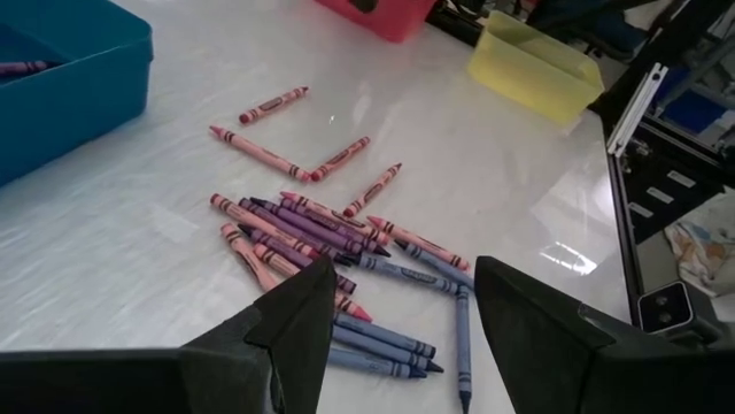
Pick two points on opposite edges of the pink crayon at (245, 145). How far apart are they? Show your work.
Physical size ≈ 9.4 cm
Edge pixels: (210, 127), (309, 179)
Size in the image = √((309 − 210)² + (179 − 127)²) = 112 px
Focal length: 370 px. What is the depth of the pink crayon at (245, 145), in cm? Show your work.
Depth = focal length × physical size / size in the image = 370 × 9.4 / 112 = 31.1 cm
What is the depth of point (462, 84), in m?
0.547
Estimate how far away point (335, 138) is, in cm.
36.9
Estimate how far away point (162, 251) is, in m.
0.234
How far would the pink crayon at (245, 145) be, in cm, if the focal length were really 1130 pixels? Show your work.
Depth = focal length × physical size / size in the image = 1130 × 9.4 / 112 = 94.8 cm
